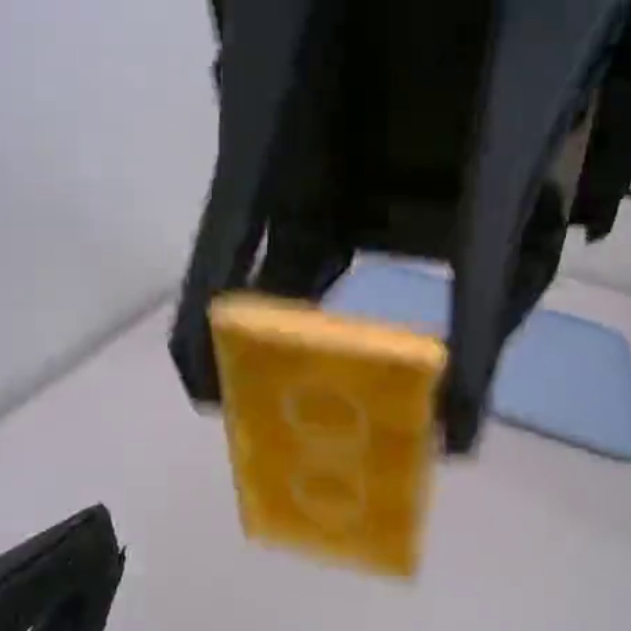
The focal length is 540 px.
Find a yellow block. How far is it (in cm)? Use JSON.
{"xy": [327, 436], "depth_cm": 7.7}
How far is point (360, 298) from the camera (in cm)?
71.2
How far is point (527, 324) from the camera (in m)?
0.725
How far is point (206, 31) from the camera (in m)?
0.572
